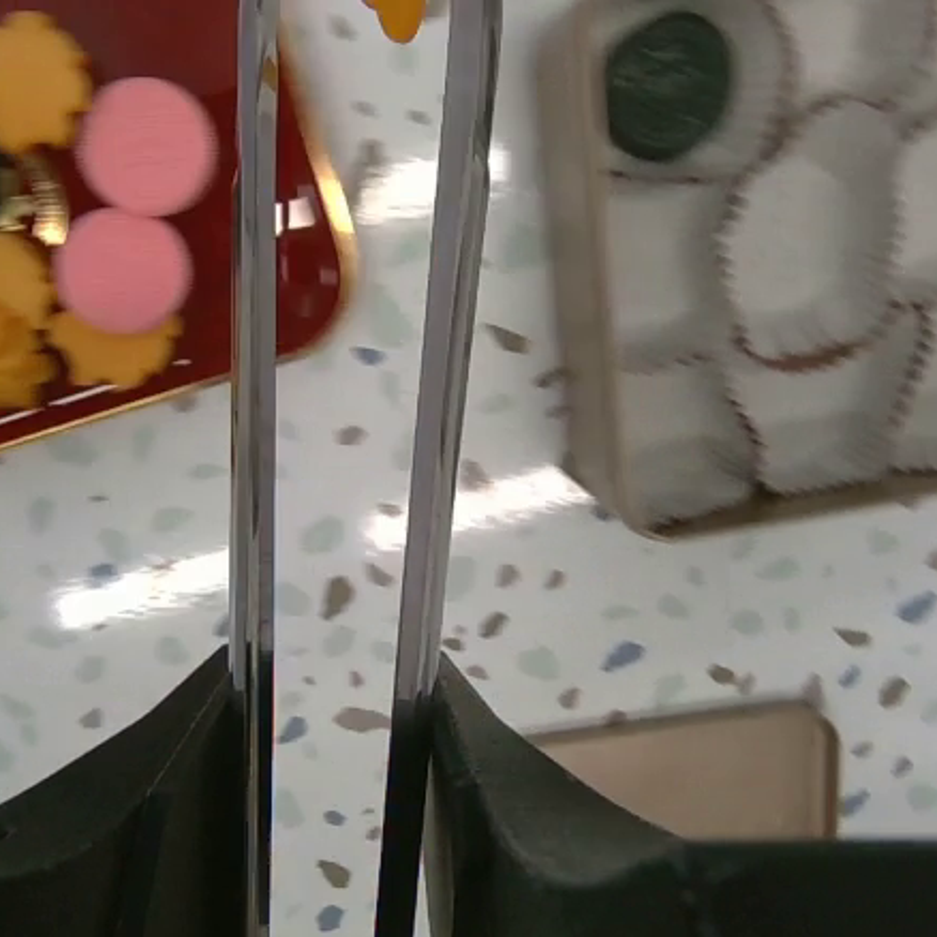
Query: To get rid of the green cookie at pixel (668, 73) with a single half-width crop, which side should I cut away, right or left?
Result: right
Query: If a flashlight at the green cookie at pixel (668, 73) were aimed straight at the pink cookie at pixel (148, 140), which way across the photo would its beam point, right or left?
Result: left
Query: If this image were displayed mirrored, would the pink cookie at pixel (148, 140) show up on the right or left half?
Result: right
